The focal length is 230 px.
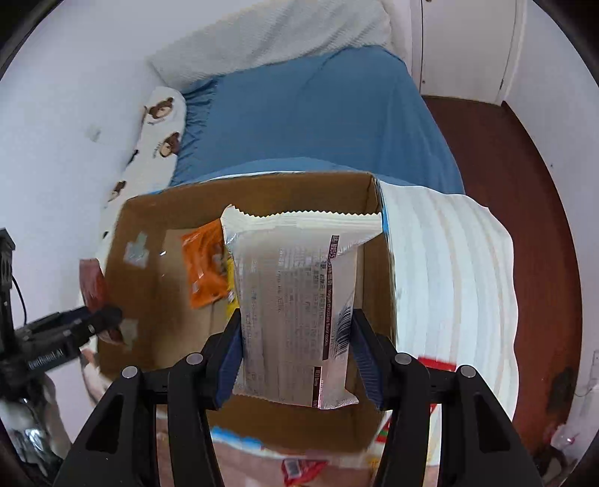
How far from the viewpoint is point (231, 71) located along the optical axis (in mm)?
1098

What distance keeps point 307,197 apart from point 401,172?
630 mm

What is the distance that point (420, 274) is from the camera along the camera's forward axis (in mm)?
276

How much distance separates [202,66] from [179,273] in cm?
146.2

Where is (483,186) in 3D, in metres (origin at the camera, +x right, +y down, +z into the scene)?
(1.188, -0.424, 1.105)

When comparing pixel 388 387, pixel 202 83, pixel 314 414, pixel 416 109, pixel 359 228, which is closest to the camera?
pixel 388 387

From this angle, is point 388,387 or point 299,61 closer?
point 388,387

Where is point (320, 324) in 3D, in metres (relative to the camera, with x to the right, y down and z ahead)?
(0.009, 0.033, 0.101)

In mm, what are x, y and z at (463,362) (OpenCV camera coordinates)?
(217, 148, 224)

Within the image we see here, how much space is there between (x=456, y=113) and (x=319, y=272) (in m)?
2.18

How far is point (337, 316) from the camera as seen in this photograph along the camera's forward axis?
0.332 feet

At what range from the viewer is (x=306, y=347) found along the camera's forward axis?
0.10 metres

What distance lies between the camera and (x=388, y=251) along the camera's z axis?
0.19 metres

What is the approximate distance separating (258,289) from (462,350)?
0.29m

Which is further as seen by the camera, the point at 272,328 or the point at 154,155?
the point at 154,155

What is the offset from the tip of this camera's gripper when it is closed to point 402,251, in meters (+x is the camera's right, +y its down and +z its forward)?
(0.137, -0.037, 0.164)

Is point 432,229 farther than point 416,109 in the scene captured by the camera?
No

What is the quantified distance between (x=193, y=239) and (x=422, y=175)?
29.45 inches

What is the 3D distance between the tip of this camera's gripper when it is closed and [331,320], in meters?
0.03

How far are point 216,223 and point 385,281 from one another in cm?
24.8

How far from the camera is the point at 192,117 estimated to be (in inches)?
42.34

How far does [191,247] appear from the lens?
320 mm

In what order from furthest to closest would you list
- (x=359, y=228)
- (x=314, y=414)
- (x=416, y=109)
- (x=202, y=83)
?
1. (x=202, y=83)
2. (x=416, y=109)
3. (x=314, y=414)
4. (x=359, y=228)

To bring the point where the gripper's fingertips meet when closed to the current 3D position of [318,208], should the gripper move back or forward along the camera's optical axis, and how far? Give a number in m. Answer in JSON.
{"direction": "forward", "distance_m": 0.135}

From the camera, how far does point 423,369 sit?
0.07m

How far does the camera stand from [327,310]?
10.0 centimetres

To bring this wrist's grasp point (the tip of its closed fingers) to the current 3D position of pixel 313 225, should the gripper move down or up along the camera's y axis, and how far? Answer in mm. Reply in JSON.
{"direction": "up", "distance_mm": 48}
